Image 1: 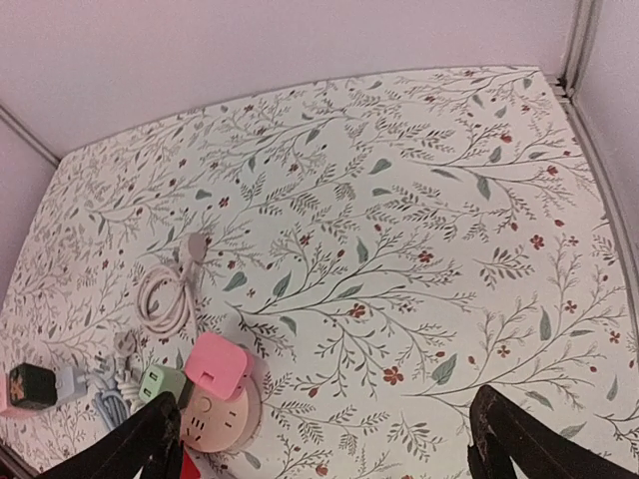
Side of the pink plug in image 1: left.
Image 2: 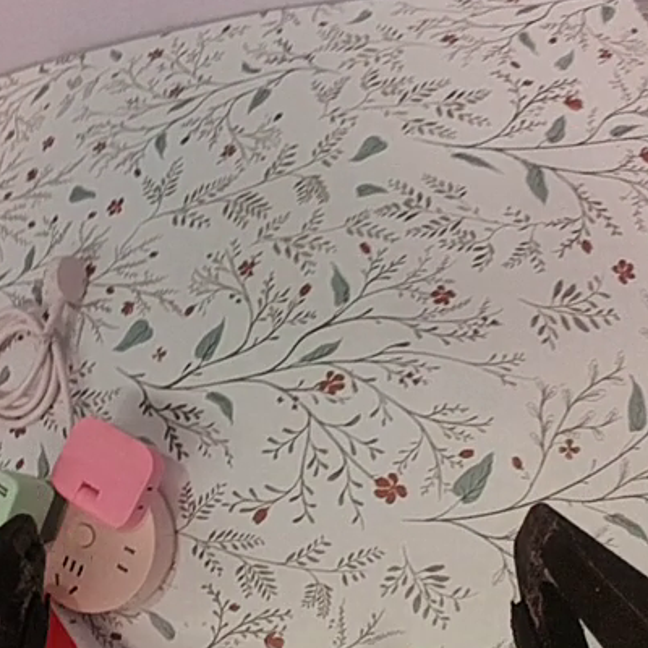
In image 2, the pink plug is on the left.
